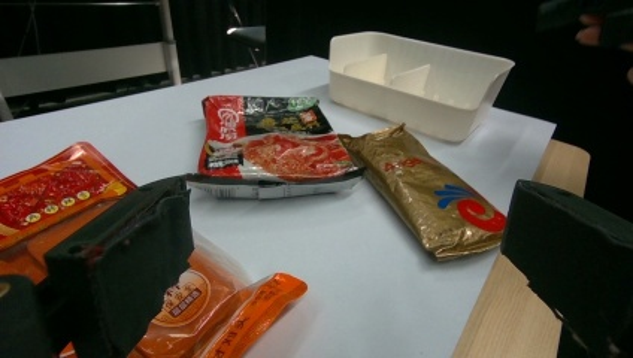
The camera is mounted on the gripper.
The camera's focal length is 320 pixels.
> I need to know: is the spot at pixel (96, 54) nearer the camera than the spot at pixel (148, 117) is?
no
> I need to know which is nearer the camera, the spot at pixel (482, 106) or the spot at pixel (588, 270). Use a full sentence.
From the camera's viewpoint, the closer of the spot at pixel (482, 106) and the spot at pixel (588, 270) is the spot at pixel (588, 270).
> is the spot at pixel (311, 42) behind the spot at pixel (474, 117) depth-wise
yes
